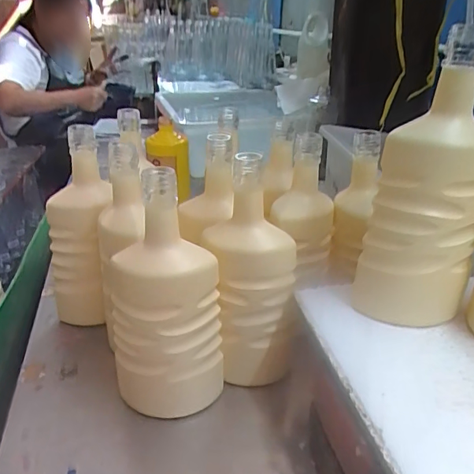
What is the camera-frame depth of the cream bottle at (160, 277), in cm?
44.8
